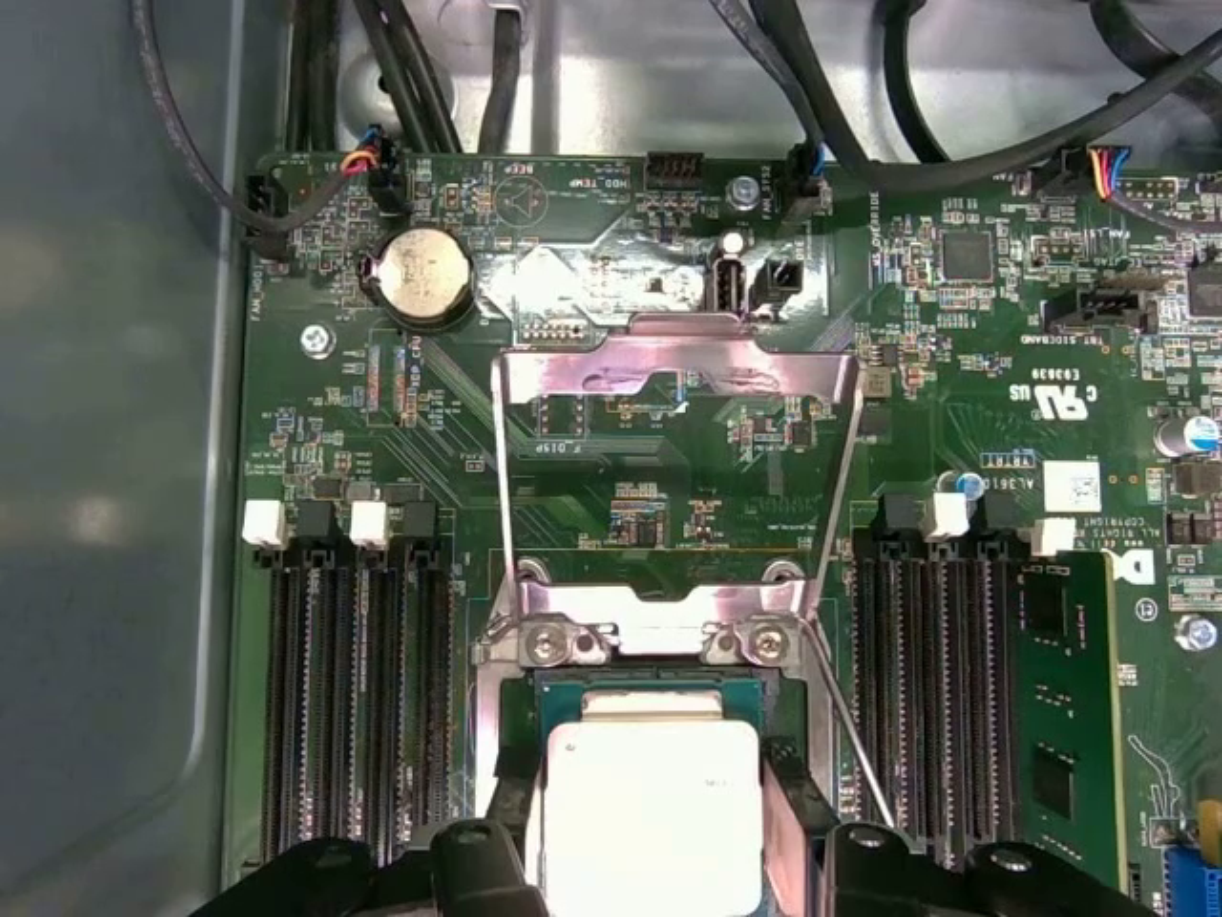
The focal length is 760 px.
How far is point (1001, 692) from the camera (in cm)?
15.8
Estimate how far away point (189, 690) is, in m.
0.149
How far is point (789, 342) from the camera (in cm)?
17.0
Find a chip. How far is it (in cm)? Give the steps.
Position in the image: (965, 249)
Opposite edges: (942, 255), (991, 255)
Size in the image = 991 - 942 = 49 px
Actual size ~ 1.2 cm
Distance from the camera = focal length * actual size / size in the image = 760 * 1.2 / 49 = 18.6 cm
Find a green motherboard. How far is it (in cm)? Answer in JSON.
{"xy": [1033, 688], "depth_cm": 15.3}
